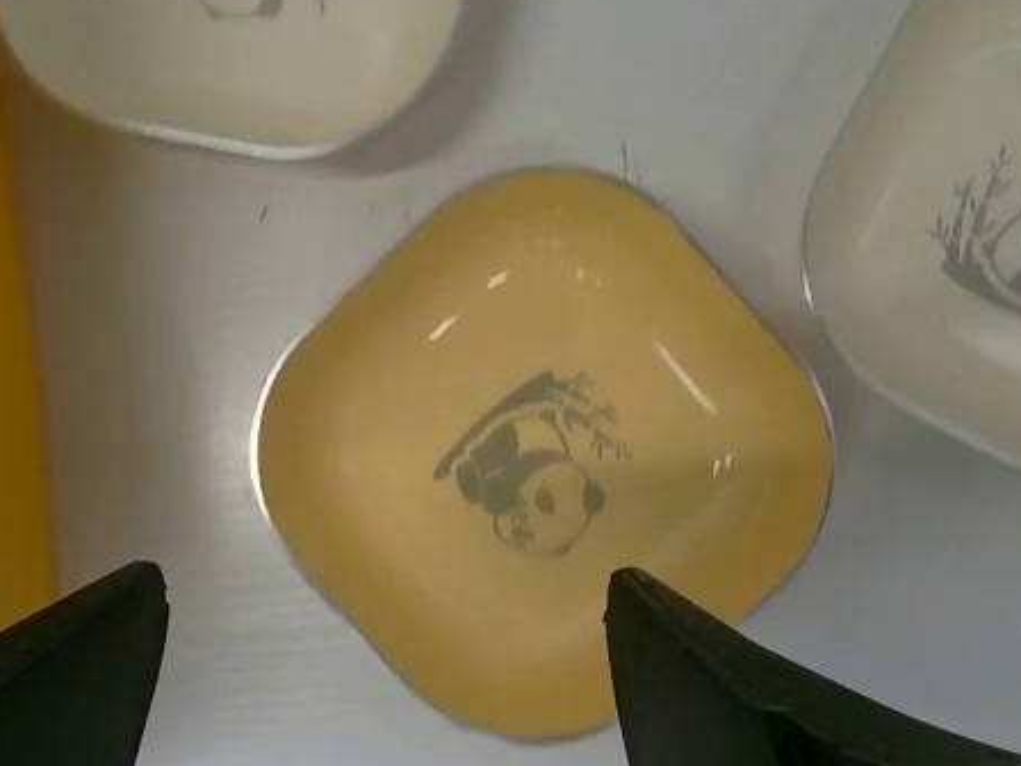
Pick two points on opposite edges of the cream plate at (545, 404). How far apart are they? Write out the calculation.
Actual size ≈ 14.2 cm
Opposite edges: (355, 622), (730, 290)
Size in the image = √((730 − 355)² + (622 − 290)²) = 501 px
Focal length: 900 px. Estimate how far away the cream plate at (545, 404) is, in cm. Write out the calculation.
Depth = focal length × actual size ÷ size in the image = 900 × 14.2 ÷ 501 = 25.5 cm
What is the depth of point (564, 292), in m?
0.278
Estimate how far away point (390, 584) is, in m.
0.285
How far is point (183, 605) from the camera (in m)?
0.301
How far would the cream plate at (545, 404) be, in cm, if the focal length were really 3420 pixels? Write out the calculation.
Depth = focal length × actual size ÷ size in the image = 3420 × 14.2 ÷ 501 = 96.9 cm
